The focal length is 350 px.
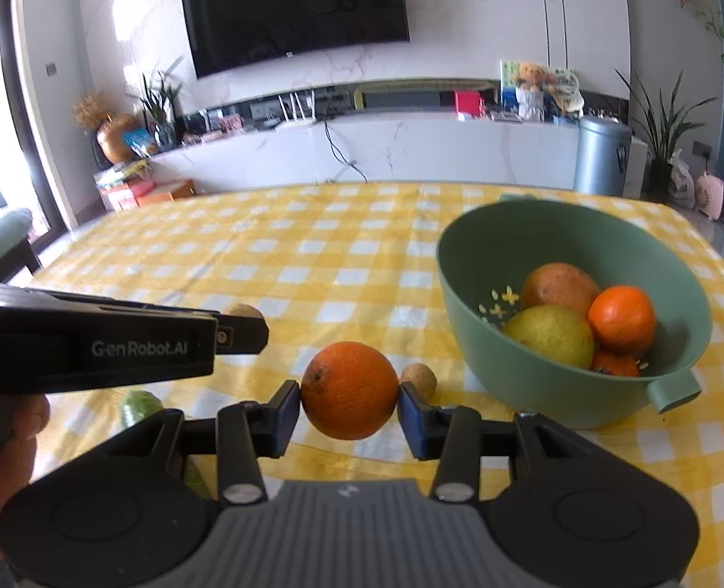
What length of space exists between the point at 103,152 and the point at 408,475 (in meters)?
2.849

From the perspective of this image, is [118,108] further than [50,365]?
Yes

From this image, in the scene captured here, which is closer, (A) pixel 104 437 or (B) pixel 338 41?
(A) pixel 104 437

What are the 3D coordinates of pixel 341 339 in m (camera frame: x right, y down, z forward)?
(-0.016, 0.036, 0.285)

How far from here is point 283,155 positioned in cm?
174.5

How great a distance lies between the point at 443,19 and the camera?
4.510 feet

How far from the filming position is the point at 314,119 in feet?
5.662

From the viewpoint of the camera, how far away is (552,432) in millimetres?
78

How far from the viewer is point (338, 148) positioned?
1670 mm

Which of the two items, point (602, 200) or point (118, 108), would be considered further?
point (118, 108)

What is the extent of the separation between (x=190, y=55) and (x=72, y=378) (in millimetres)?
2393

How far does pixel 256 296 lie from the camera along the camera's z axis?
0.344 metres

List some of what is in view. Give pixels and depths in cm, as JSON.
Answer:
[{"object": "yellow-green fruit", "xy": [550, 333], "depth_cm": 18.0}, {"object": "green bowl", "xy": [538, 379], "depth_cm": 15.3}, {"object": "orange fruit", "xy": [622, 319], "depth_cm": 17.2}, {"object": "fat orange", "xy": [349, 390], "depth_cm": 12.7}, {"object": "brown-red fruit", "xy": [559, 285], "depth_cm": 22.2}]

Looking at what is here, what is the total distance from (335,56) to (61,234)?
2.378 metres

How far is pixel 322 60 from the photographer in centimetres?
162.8

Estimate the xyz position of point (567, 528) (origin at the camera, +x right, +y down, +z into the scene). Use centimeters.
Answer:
(3.4, 3.8, 4.3)

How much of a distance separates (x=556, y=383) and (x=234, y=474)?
143 mm

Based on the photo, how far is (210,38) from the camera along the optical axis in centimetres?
151.1
